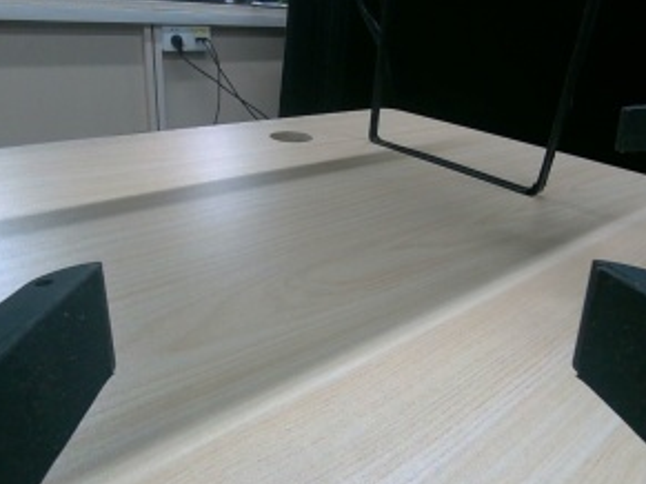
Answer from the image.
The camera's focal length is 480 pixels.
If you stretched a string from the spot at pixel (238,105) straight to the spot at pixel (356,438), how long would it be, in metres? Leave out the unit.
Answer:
1.716
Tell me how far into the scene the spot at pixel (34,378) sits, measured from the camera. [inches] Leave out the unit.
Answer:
2.7
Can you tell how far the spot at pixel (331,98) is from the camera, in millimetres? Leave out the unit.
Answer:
1465
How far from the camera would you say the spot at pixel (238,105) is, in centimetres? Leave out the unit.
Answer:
175.2
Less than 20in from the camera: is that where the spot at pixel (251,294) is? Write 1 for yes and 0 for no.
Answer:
1
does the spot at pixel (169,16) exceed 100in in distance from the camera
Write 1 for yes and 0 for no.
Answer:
0
